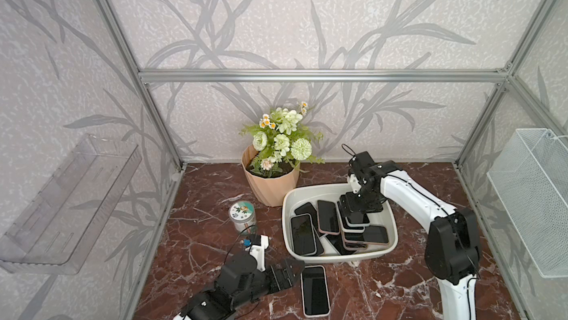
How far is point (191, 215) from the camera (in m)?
1.070
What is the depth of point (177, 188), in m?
1.161
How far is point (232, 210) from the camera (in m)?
0.977
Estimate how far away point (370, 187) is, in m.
0.749
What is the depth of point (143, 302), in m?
0.870
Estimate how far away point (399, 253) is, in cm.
96.6
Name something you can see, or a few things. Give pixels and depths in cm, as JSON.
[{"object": "phone with pink case", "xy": [319, 306], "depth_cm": 84.0}, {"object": "dark phone back of box", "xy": [307, 208], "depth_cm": 107.5}, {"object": "round tin with cartoon lid", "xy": [242, 213], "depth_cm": 96.5}, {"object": "beige flower pot", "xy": [267, 192], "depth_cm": 99.1}, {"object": "large phone grey case", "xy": [303, 242], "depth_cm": 97.4}]
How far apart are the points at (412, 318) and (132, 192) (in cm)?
94.5
